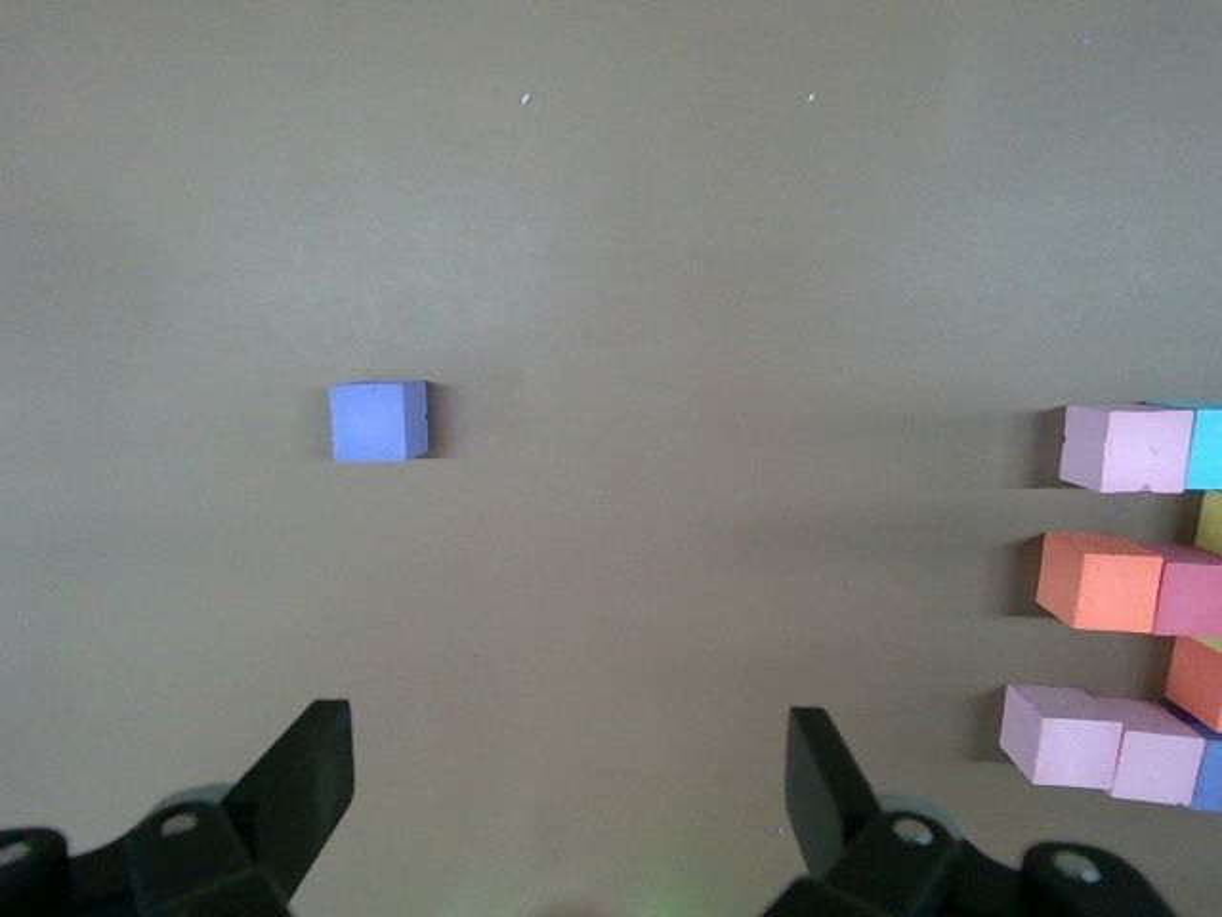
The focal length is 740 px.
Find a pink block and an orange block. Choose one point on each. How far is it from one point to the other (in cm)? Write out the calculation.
Pink block: pixel (1062, 744), depth ~ 58.6 cm
Orange block: pixel (1100, 581), depth ~ 56.2 cm
Offset across the image ~ 13.4 cm
Depth offset = 58.6 - 56.2 = 2.4 cm
Distance = sqrt(offset across the image**2 + depth offset**2) = sqrt(13.4**2 + 2.4**2) = 13.6 cm
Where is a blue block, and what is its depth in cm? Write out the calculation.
Location: (379, 419)
Edge pixels: (333, 421), (426, 421)
Size in the image = 426 - 333 = 93 px
Real size ~ 7.2 cm
Depth = focal length * real size / size in the image = 740 * 7.2 / 93 = 57.3 cm
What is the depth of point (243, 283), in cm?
61.4
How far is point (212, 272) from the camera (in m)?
0.614
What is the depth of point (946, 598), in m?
0.629
